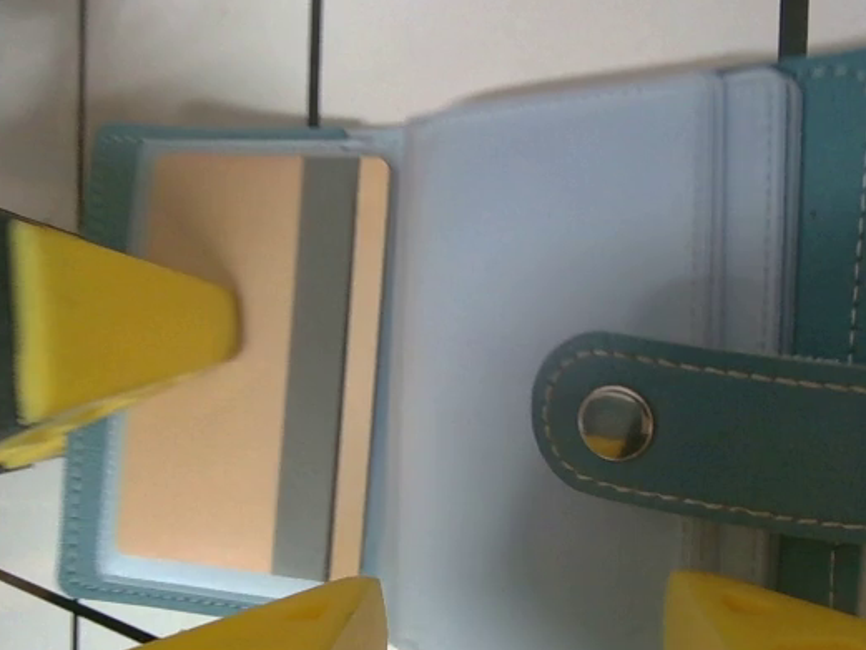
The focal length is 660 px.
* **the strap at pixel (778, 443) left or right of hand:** Right
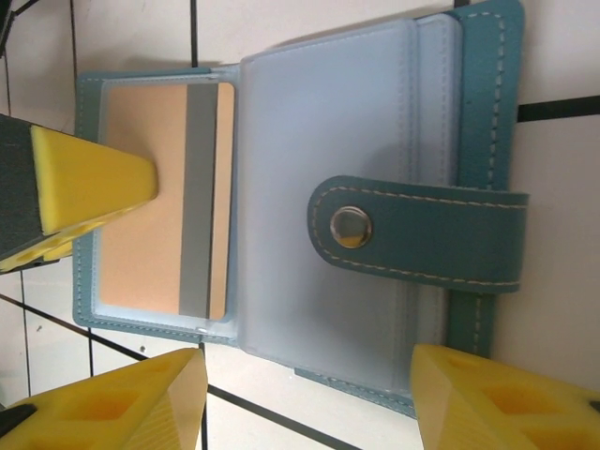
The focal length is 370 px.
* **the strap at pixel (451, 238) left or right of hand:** Right
